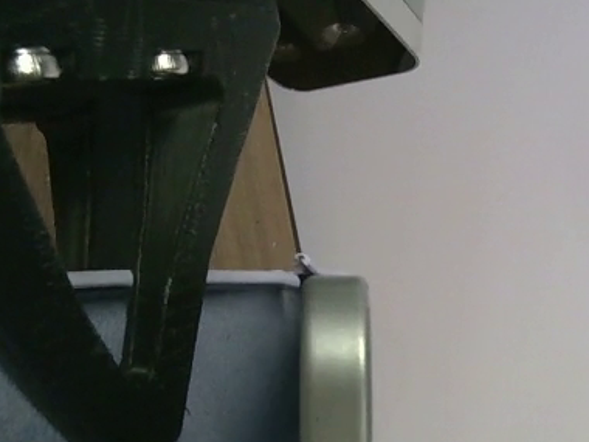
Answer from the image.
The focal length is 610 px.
How much is the distance from pixel (0, 368) to pixel (172, 191)?
a) 8mm b) 17mm c) 4mm d) 37mm
Answer: d)
Is pixel (245, 411) nearer to the camera than pixel (172, 191), or the other way round?
a) pixel (172, 191) b) pixel (245, 411)
Answer: a)
So how much further back is pixel (357, 238) than pixel (0, 368), then?
a) 554mm b) 374mm c) 821mm
Answer: a)
Depth of pixel (192, 104) from the viewer?
a) 100mm b) 66mm
Answer: a)
Need depth of pixel (357, 189) from the camera.
a) 649mm b) 345mm
Answer: a)
Give me the range from the camera to pixel (521, 72).
a) 572mm b) 2517mm c) 1200mm
Answer: a)
Work out how far pixel (245, 411) is from pixel (192, 104).
a) 280mm b) 133mm c) 30mm d) 63mm
Answer: d)
